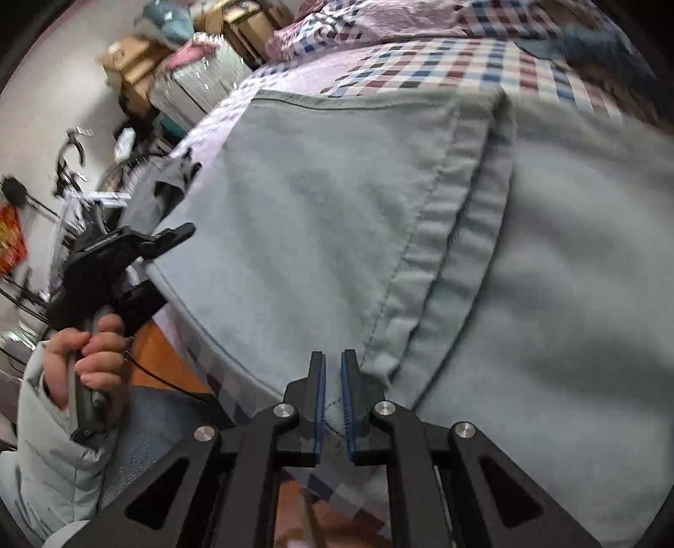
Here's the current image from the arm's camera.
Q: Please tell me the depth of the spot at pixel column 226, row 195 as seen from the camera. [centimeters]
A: 21.8 centimeters
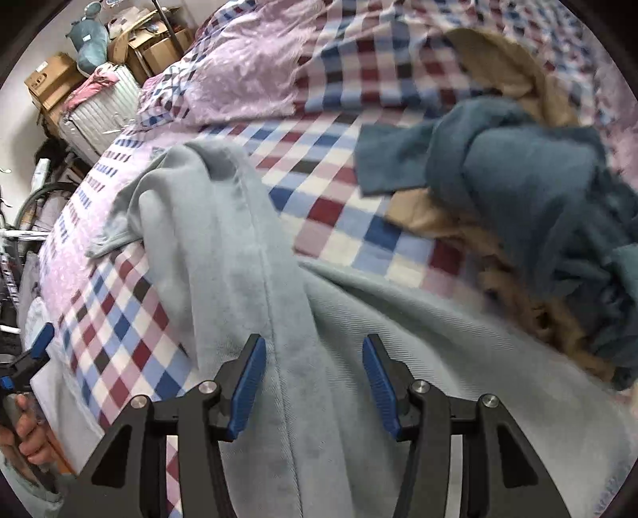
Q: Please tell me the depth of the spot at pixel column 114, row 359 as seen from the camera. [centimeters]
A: 17.5 centimeters
